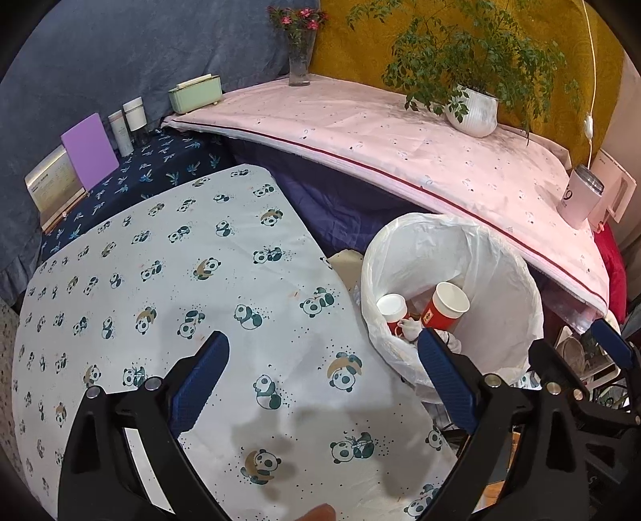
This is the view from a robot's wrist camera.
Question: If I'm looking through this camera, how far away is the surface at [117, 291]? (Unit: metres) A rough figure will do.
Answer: Roughly 0.25 m from the viewpoint.

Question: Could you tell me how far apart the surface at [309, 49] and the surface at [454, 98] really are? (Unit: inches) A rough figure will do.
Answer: Roughly 29 in.

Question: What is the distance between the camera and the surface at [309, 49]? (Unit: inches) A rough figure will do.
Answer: The depth is 32 in.

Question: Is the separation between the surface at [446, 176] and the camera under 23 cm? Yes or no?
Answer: No.

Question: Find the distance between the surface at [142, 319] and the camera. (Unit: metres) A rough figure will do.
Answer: Roughly 0.23 m.

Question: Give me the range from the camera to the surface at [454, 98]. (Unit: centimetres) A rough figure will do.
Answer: Approximately 48 cm.

